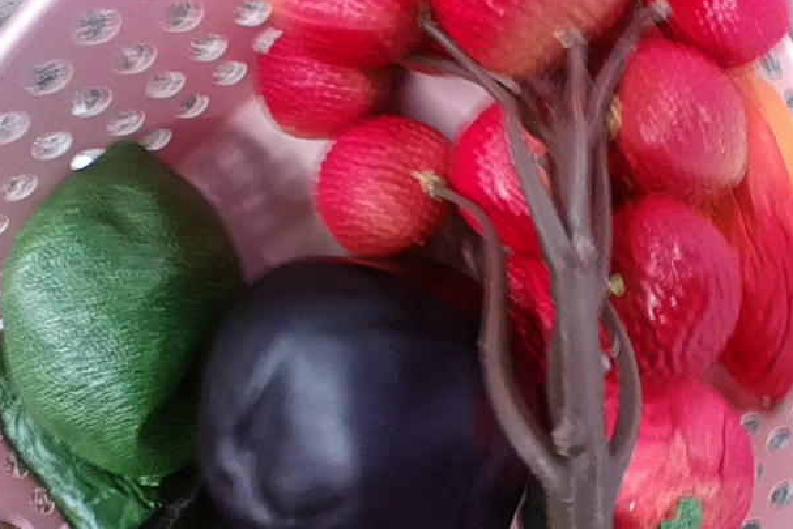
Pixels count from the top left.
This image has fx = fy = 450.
Input: When adding a border on one side to centre the perforated pink basket at (79, 56), which side gets the border, right or left?
Output: left
Input: Sweeping your eyes across from the left edge, would the perforated pink basket at (79, 56) be seen before or after the midpoint?
Output: before
Input: Does moving the thin brown stem at (568, 318) to the image centre require increasing its x-coordinate?
Output: no
Input: If the picture were rotated 270 degrees clockwise, would the thin brown stem at (568, 318) appear below or above the eggplant at (353, 448)?
Output: above
